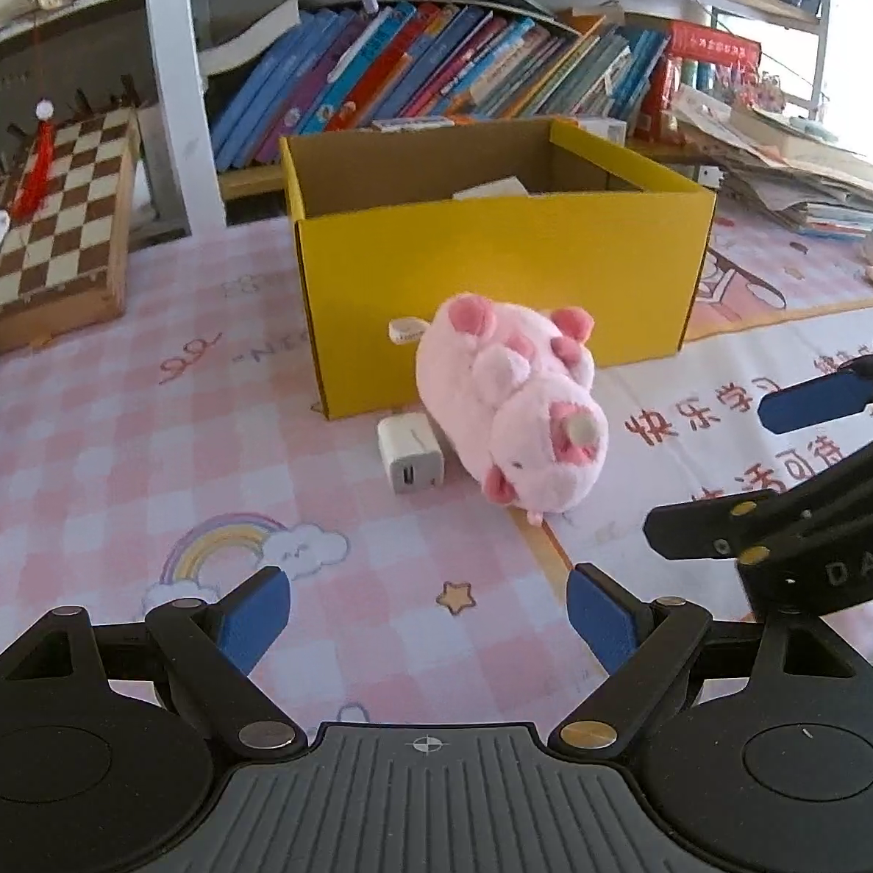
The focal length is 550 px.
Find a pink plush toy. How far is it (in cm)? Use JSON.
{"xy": [510, 398], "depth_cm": 23.0}
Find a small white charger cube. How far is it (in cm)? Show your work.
Pixel: (410, 453)
Opposite edges: (403, 412), (420, 489)
Apparent size = sqrt((420 - 403)^2 + (489 - 412)^2) = 79 px
Real size ≈ 3.8 cm
Distance from the camera = focal length * real size / apparent size = 550 * 3.8 / 79 = 26.5 cm
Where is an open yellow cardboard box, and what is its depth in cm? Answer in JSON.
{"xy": [502, 258], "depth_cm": 26.3}
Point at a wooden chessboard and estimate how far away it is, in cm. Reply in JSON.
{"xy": [61, 221], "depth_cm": 39.0}
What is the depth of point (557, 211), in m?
0.25
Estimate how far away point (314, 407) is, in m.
0.32
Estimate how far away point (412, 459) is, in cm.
25.1
